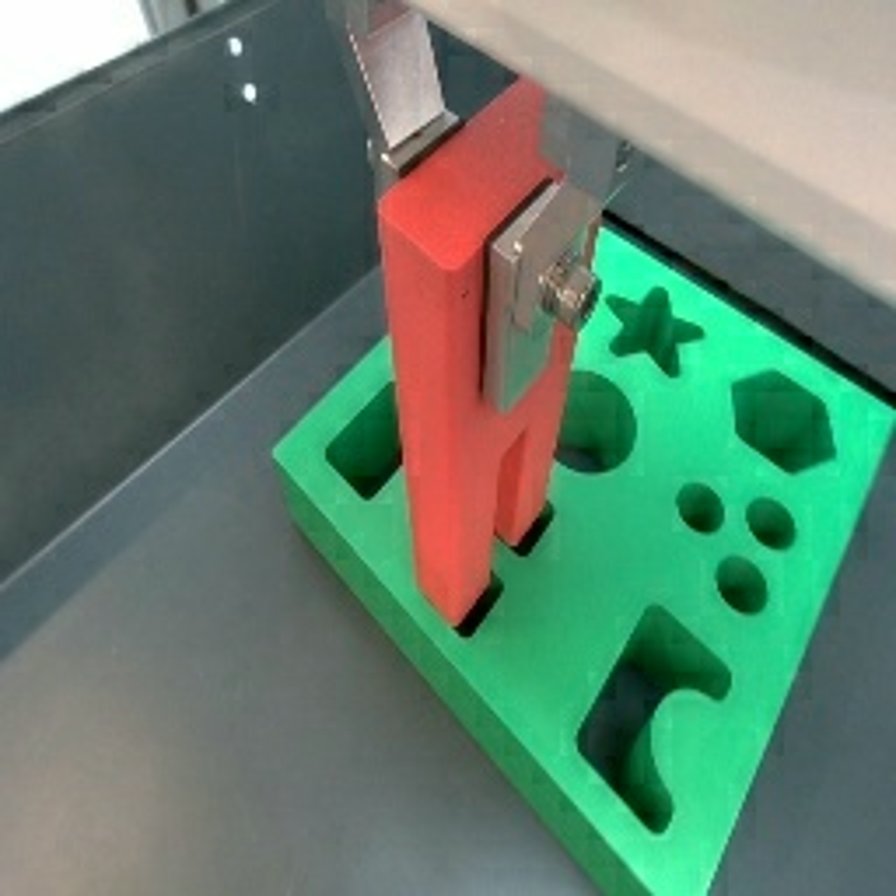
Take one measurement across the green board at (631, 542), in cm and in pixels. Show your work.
Real span ~ 24.1 cm
Edge pixels: (446, 698), (835, 372)
Span in pixels = sqrt((835 - 446)**2 + (698 - 372)**2) = 508 px
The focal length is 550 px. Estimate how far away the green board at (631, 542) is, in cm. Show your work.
Depth = focal length * real span / span in pixels = 550 * 24.1 / 508 = 26.1 cm
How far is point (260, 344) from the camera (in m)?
0.367
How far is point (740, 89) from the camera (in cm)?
6.2
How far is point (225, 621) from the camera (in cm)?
28.5
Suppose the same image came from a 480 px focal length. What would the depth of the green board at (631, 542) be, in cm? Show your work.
Depth = focal length * real span / span in pixels = 480 * 24.1 / 508 = 22.8 cm
